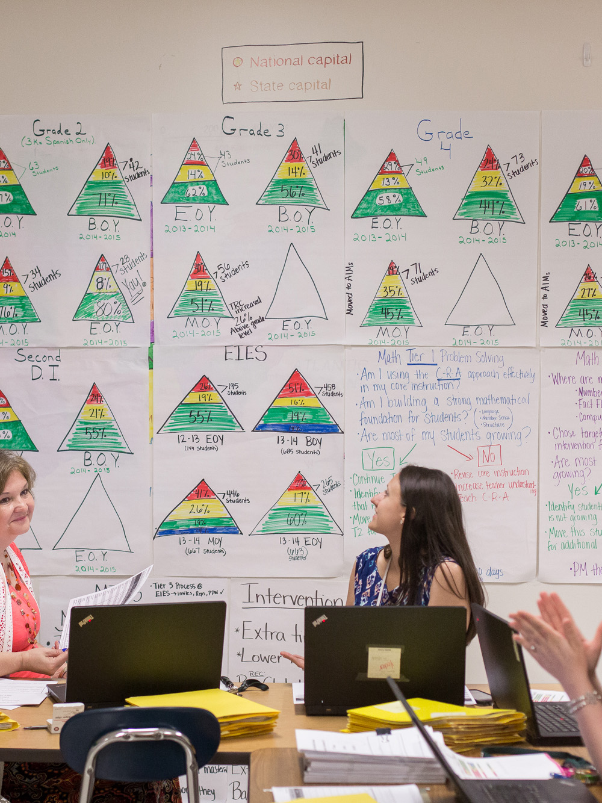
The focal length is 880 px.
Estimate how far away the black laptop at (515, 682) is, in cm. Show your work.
Edge pixels: (471, 603), (574, 744)
True size ≈ 43.3 cm
Apparent size = √((574 − 471)² + (744 − 603)²) = 175 px
Depth = focal length × true size ÷ apparent size = 880 × 43.3 ÷ 175 = 217.7 cm
